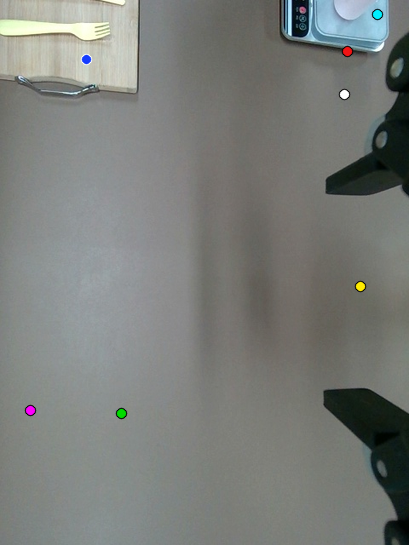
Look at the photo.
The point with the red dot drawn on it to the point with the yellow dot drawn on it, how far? Roughly 44.0 cm.
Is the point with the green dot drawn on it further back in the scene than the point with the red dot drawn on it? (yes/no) no
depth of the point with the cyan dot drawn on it 58.8 cm, roughly.
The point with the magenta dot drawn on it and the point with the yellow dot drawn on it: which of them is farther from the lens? The point with the yellow dot drawn on it is further away.
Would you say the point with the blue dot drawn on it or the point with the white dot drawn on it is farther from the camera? The point with the white dot drawn on it is further.
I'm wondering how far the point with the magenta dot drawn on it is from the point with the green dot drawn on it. My estimate is 13.5 cm.
